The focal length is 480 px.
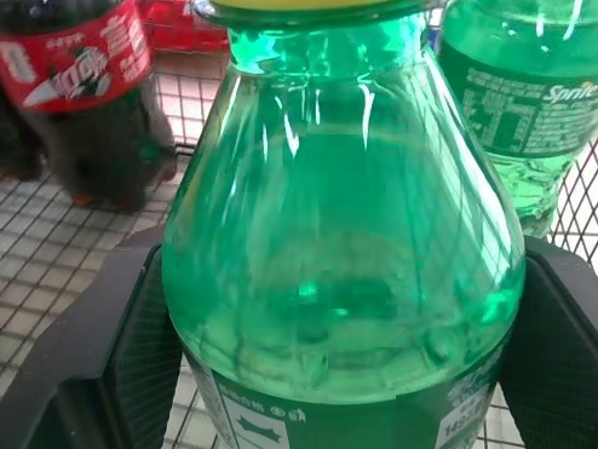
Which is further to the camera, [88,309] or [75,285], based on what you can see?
[75,285]

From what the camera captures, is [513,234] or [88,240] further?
[88,240]

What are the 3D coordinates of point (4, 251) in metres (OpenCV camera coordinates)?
(-0.151, 0.014, 0.238)

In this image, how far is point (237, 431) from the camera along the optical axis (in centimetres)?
7.5

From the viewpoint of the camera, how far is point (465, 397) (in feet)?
0.229

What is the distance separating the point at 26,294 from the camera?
220mm

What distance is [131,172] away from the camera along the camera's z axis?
0.246m

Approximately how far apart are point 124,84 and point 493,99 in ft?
0.513

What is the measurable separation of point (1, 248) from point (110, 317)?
0.217 m

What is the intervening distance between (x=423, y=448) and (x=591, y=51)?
0.119 metres

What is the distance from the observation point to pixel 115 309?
6.5 centimetres

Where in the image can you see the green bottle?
[339, 262]

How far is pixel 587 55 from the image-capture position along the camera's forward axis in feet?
0.438

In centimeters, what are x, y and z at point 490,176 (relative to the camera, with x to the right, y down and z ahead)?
(2.8, -0.7, 7.0)

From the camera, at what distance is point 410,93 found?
0.064 m

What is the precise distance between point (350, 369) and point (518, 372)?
0.034 metres

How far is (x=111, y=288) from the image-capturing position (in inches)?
2.70

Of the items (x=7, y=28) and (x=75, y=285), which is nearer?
(x=7, y=28)
